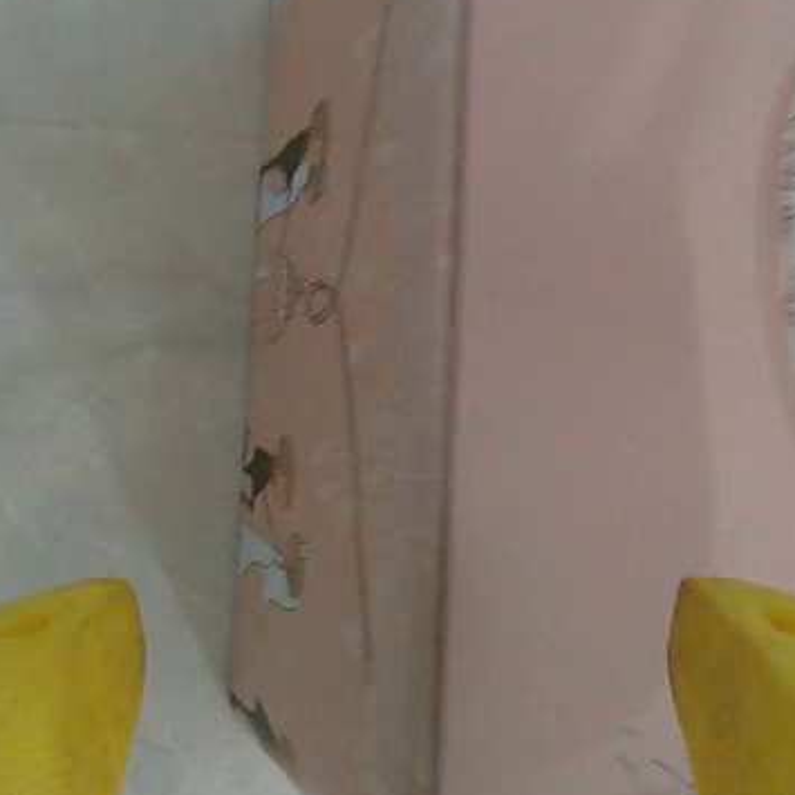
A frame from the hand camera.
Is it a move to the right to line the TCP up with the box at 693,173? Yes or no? yes
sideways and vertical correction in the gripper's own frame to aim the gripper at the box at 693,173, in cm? 4.5 cm to the right; 3.0 cm up
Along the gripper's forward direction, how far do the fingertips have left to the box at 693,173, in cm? 6.2 cm
